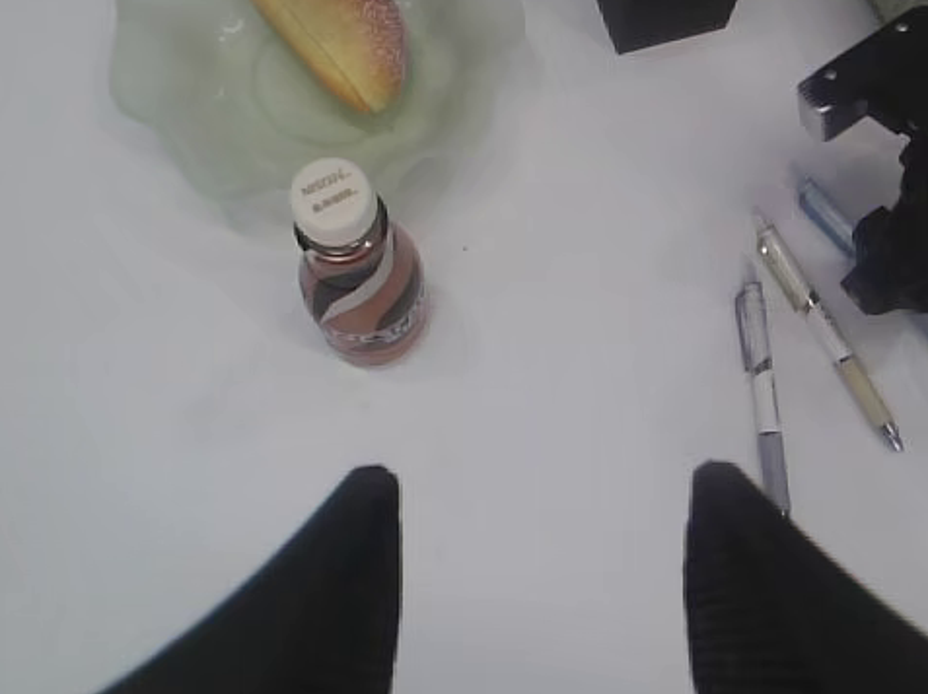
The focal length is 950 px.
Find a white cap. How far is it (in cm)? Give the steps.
Position in the image: (333, 195)
Edge pixels: (327, 160), (341, 245)
Apparent span = sqrt((341 - 327)^2 + (245 - 160)^2) = 86 px
Real span ≈ 3.3 cm
Depth = focal length * real span / apparent span = 950 * 3.3 / 86 = 36.5 cm
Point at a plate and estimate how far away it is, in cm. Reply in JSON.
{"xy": [203, 70], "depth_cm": 54.6}
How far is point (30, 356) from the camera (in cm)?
50.5
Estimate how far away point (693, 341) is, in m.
0.523
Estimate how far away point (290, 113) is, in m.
0.554
